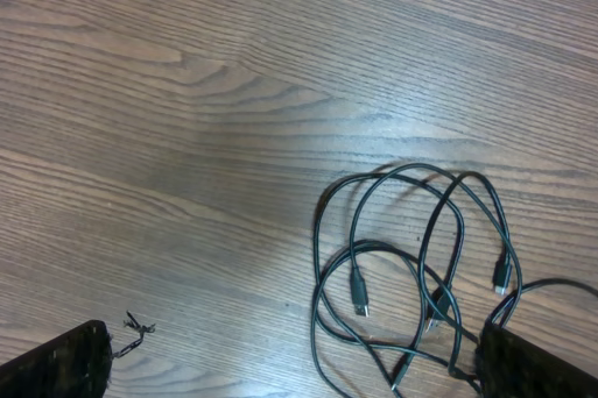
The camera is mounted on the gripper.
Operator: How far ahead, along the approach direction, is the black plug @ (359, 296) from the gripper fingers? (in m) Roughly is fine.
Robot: 0.21 m
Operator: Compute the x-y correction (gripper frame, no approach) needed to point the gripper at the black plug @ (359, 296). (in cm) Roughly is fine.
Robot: 6 cm right / 16 cm down
